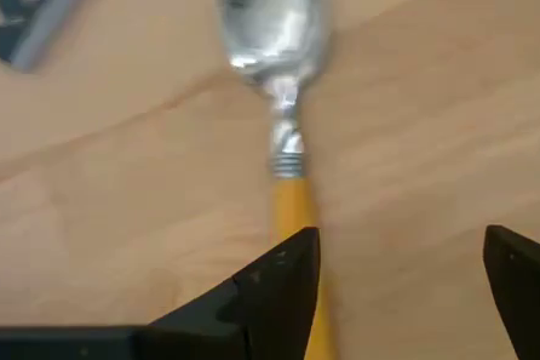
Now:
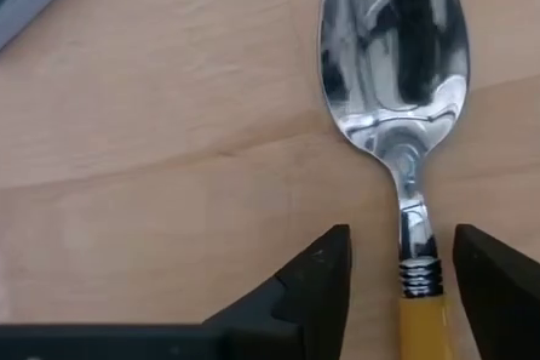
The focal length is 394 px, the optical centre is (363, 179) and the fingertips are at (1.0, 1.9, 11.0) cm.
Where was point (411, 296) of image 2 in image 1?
[280, 178]
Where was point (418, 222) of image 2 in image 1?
[288, 129]
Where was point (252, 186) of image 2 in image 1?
[191, 125]
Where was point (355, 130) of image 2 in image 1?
[243, 67]
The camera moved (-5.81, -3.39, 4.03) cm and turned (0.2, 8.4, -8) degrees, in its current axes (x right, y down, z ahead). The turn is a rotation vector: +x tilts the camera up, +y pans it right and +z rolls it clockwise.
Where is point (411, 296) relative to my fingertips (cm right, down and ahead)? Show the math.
Match in image 1: (280, 178)
Lens distortion: small
Without the rotation = (280, 178) rotated by (-0.2, -8.4, 8) degrees = (218, 163)
Shift in x = 218 − 411 = -193 px
Pixels from centre = 218 − 363 = -145 px
Depth = (focal length × move right − pixels from centre × move ahead) / shift = (394 × (-5.81) − (-145) × 4.03) / (-193) = (-2289.14 − (-584.35)) / (-193) = -1704.79 / (-193) = 8.8 cm
Right of the camera = (x − centre x) × depth / focal length = (411 − 363) × 8.8 / 394 = 1.1 cm
Down from the camera = (y − centre y) × depth / focal length = (296 − 179) × 8.8 / 394 = 2.6 cm
From the fingertips = (right, down, depth) − fingertips = (1.1, 2.6, 8.8) − (1.0, 1.9, 11.0) = (0.1, 0.7, -2.2) cm
If I closed now, would that point be between the fingertips? yes
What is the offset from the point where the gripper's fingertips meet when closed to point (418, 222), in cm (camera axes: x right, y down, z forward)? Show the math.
Match in image 1: (288, 129)
Lens distortion: small
Without the rotation = (288, 129) rotated by (-0.2, -8.4, 8) degrees = (234, 114)
Shift in x = 234 − 418 = -184 px
Pixels from centre = 234 − 363 = -129 px
Depth = (focal length × move right − pixels from centre × move ahead) / shift = (394 × (-5.81) − (-129) × 4.03) / (-184) = (-2289.14 − (-519.87)) / (-184) = -1769.27 / (-184) = 9.6 cm
Right of the camera = (x − centre x) × depth / focal length = (418 − 363) × 9.6 / 394 = 1.3 cm
Down from the camera = (y − centre y) × depth / focal length = (222 − 179) × 9.6 / 394 = 1.0 cm
From the fingertips = (right, down, depth) − fingertips = (1.3, 1.0, 9.6) − (1.0, 1.9, 11.0) = (0.3, -0.9, -1.4) cm
If I closed now, would that point be between the fingertips? maybe
